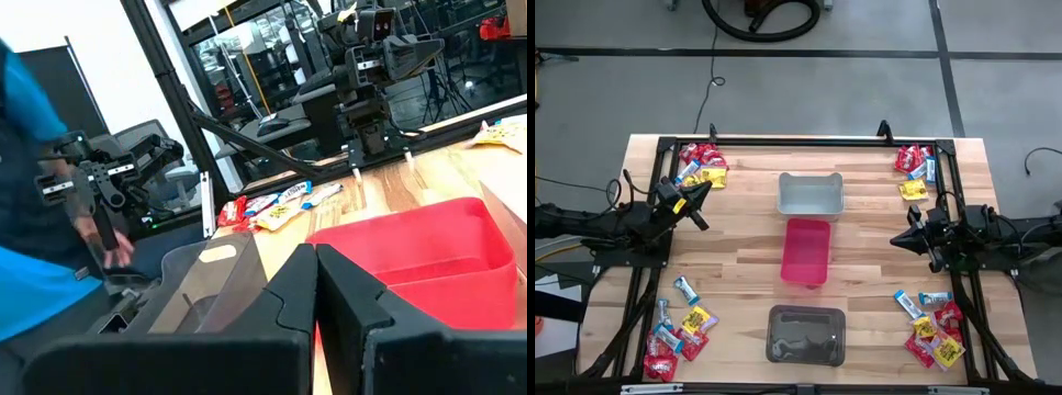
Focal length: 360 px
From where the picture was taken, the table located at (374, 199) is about 23 in away.
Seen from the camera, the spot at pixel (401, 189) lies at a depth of 23 in.
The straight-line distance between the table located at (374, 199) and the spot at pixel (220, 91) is 134 in.
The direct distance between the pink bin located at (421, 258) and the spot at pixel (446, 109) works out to 139 in.
